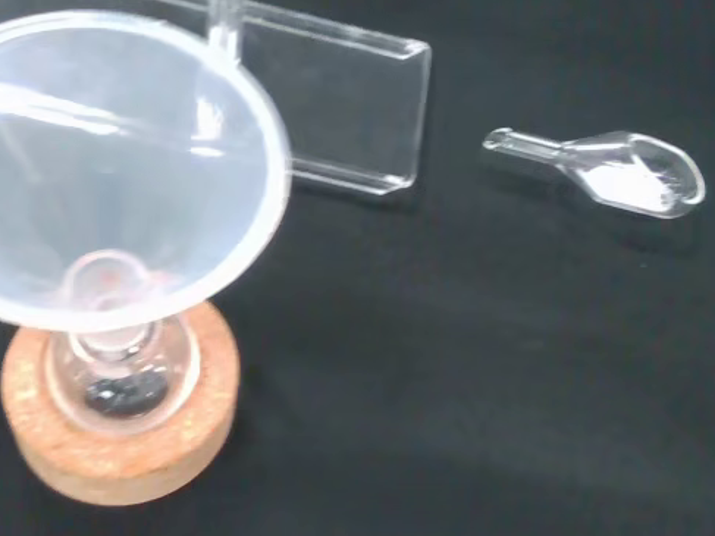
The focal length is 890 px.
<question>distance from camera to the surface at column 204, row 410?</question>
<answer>Around 31.3 centimetres.</answer>
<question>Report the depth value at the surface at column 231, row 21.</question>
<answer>Around 39.7 centimetres.</answer>
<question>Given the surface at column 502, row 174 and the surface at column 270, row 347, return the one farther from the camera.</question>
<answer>The surface at column 502, row 174.</answer>
